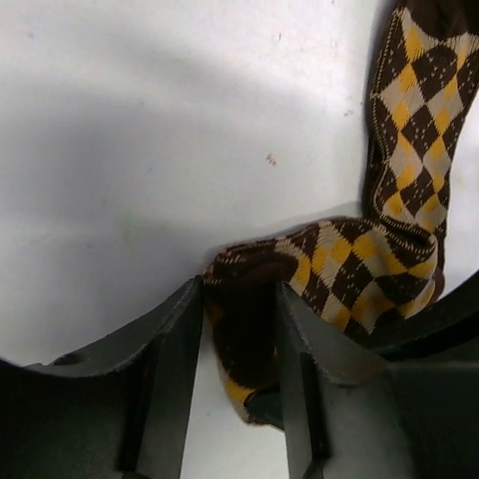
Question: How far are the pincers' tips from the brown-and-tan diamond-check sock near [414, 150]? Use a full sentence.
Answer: The gap between the jaw tips and the brown-and-tan diamond-check sock near [414, 150] is about 11.2 centimeters.

